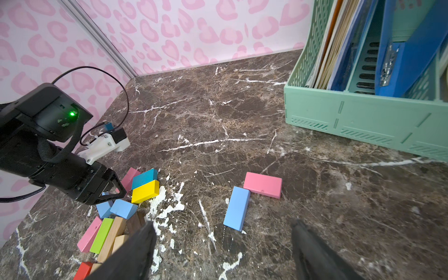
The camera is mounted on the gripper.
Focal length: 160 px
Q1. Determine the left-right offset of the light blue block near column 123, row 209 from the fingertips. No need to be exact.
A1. Left: 9 inches

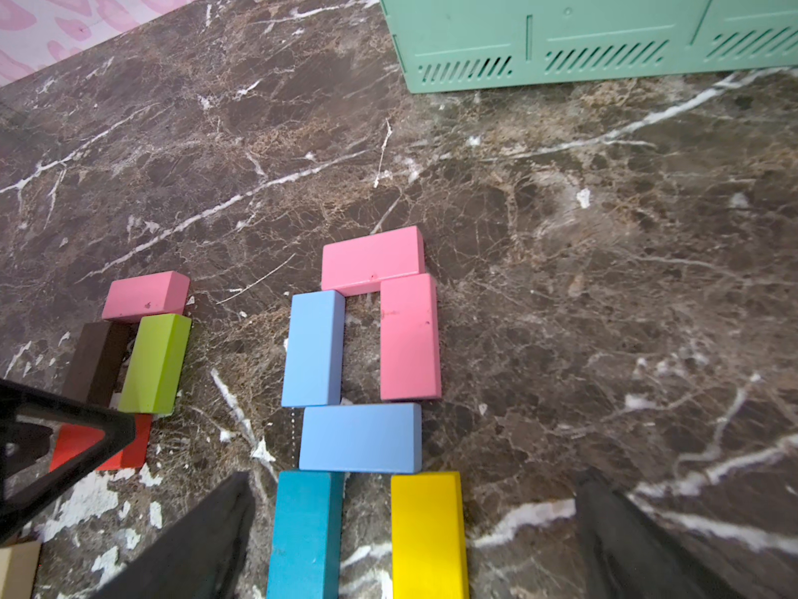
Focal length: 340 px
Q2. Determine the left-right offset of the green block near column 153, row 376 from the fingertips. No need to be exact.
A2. Left: 7 inches

